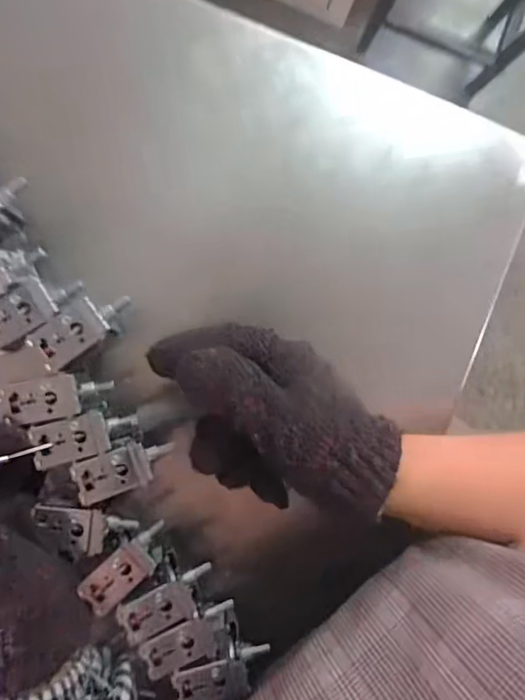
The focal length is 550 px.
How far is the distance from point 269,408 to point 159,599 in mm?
123

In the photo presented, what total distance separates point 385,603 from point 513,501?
0.302 ft

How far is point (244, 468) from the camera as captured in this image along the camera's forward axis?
0.944 ft

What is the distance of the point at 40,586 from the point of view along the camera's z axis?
10.10 inches

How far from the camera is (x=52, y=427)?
0.284m

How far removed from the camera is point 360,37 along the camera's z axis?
120.6 cm

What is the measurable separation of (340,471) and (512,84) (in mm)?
1341

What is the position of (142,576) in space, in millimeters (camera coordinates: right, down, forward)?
(-65, 122, 295)

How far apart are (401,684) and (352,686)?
0.082ft

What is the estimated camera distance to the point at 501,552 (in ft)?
0.882

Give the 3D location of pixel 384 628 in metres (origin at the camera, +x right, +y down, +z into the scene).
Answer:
(0.059, 0.133, 0.261)

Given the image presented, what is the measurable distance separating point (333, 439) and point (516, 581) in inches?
3.98

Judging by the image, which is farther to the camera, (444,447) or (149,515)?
(149,515)

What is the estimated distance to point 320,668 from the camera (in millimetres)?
263

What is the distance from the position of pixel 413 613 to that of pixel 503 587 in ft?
0.141

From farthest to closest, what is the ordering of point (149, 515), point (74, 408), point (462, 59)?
point (462, 59) → point (149, 515) → point (74, 408)

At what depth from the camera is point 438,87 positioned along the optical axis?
134.0 centimetres

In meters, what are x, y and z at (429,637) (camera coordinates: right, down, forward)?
(0.074, 0.127, 0.242)

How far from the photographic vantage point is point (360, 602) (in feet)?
0.935

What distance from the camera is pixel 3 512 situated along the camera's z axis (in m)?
0.266

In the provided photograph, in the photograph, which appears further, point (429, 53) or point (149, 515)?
point (429, 53)

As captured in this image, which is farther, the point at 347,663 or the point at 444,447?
the point at 444,447

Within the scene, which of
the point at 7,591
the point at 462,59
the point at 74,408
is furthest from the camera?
the point at 462,59
